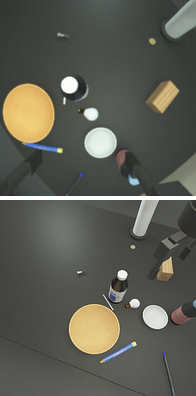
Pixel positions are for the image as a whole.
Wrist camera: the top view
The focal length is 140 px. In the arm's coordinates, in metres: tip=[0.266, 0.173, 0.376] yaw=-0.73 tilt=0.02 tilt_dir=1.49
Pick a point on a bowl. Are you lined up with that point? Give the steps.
Bowl: pixel (100, 142)
Going straight down, the gripper lands at: (89, 121)
Offset right in the picture ≈ 0.034 m
Offset up in the picture ≈ -0.068 m
Picture right, in the arm's axes = (cos(yaw), sin(yaw)) = (cos(-0.73), sin(-0.73)) = (0.745, -0.667)
Picture up, in the arm's axes = (-sin(yaw), cos(yaw)) = (0.667, 0.745)
Move = offset right × picture right + offset up × picture up = 0.034 × (0.745, -0.667) + (-0.068) × (0.667, 0.745) = (-0.020, -0.073) m
Target = tip + move = (0.266, 0.173) + (-0.020, -0.073) = (0.246, 0.100) m
Distance to move = √((-0.020)² + (-0.073)²) = 0.076 m
Lined up (within 0.02 m)? 0.076 ≥ 0.02, so no
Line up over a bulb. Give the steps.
Bulb: pixel (89, 113)
Going straight down, the gripper lands at: (89, 121)
Offset right in the picture ≈ -0.001 m
Offset up in the picture ≈ 0.026 m
Picture right, in the arm's axes = (cos(yaw), sin(yaw)) = (cos(-0.73), sin(-0.73)) = (0.745, -0.667)
Picture up, in the arm's axes = (-sin(yaw), cos(yaw)) = (0.667, 0.745)
Move = offset right × picture right + offset up × picture up = -0.001 × (0.745, -0.667) + 0.026 × (0.667, 0.745) = (0.017, 0.020) m
Target = tip + move = (0.266, 0.173) + (0.017, 0.020) = (0.283, 0.193) m
Distance to move = √(0.017² + 0.020²) = 0.026 m
Lined up before moving (within 0.02 m)? 0.026 ≥ 0.02, so no
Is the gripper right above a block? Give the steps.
Block: pixel (162, 96)
Going straight down, the gripper lands at: (89, 121)
Offset right in the picture ≈ 0.200 m
Offset up in the picture ≈ 0.077 m
Picture right, in the arm's axes = (cos(yaw), sin(yaw)) = (cos(-0.73), sin(-0.73)) = (0.745, -0.667)
Picture up, in the arm's axes = (-sin(yaw), cos(yaw)) = (0.667, 0.745)
Move = offset right × picture right + offset up × picture up = 0.200 × (0.745, -0.667) + 0.077 × (0.667, 0.745) = (0.200, -0.076) m
Target = tip + move = (0.266, 0.173) + (0.200, -0.076) = (0.466, 0.097) m
Distance to move = √(0.200² + (-0.076)²) = 0.214 m
Lined up (within 0.02 m)? 0.214 ≥ 0.02, so no
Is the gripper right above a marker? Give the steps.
Marker: pixel (43, 147)
Going straight down, the gripper lands at: (89, 121)
Offset right in the picture ≈ -0.144 m
Offset up in the picture ≈ -0.086 m
Picture right, in the arm's axes = (cos(yaw), sin(yaw)) = (cos(-0.73), sin(-0.73)) = (0.745, -0.667)
Picture up, in the arm's axes = (-sin(yaw), cos(yaw)) = (0.667, 0.745)
Move = offset right × picture right + offset up × picture up = -0.144 × (0.745, -0.667) + (-0.086) × (0.667, 0.745) = (-0.165, 0.032) m
Target = tip + move = (0.266, 0.173) + (-0.165, 0.032) = (0.101, 0.205) m
Distance to move = √((-0.165)² + 0.032²) = 0.168 m
Lined up (within 0.02 m)? 0.168 ≥ 0.02, so no
